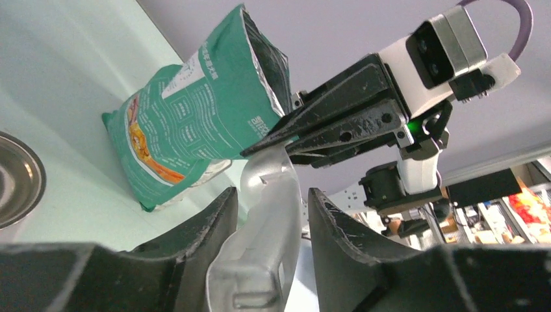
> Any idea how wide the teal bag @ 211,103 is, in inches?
7.1 in
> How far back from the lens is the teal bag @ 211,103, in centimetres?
36.3 cm
